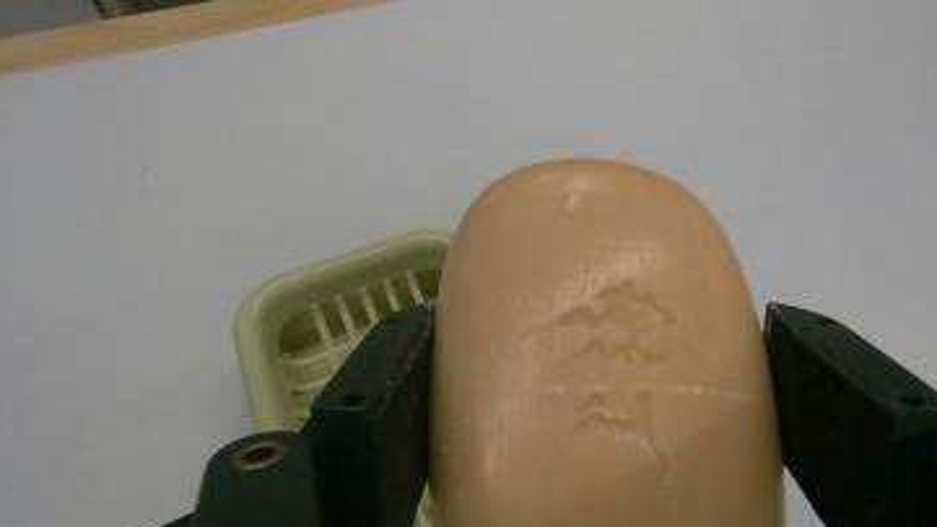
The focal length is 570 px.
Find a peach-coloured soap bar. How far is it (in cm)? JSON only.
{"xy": [606, 447], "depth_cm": 7.6}
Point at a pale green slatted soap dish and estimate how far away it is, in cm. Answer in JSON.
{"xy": [310, 312], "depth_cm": 19.5}
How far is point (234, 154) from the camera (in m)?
0.258
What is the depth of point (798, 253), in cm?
25.1
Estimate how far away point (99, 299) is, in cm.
21.4
